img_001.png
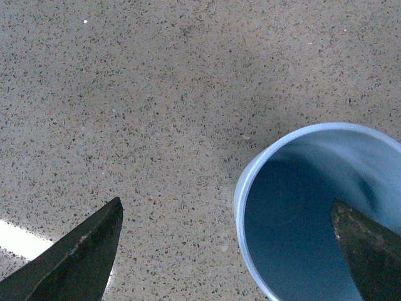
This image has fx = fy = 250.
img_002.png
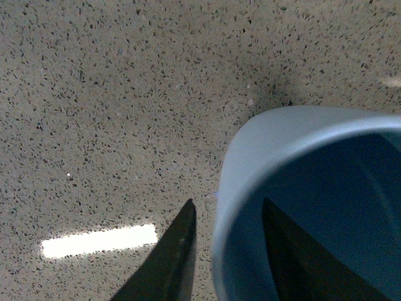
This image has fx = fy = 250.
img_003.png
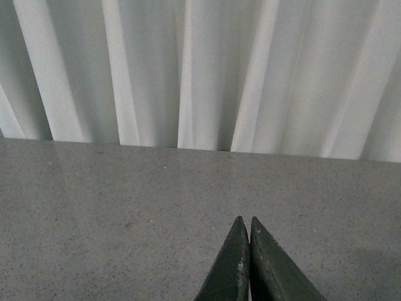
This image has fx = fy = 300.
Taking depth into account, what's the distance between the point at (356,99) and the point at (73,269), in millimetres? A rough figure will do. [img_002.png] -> Estimated: 228 millimetres.
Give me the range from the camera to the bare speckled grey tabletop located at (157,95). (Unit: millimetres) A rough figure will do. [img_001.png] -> Around 210 millimetres.
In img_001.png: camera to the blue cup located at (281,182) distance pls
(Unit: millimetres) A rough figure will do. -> Maybe 198 millimetres.
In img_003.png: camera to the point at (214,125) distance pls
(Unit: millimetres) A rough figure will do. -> Somewhere near 632 millimetres.
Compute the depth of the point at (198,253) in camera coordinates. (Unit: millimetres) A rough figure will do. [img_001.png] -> Somewhere near 195 millimetres.
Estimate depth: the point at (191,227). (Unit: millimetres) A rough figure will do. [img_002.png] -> The depth is 82 millimetres.
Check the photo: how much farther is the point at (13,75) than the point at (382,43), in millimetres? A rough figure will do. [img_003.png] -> About 128 millimetres.
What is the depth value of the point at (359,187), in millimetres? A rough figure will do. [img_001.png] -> The point at (359,187) sits about 132 millimetres away.
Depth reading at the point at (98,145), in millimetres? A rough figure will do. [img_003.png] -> Around 697 millimetres.
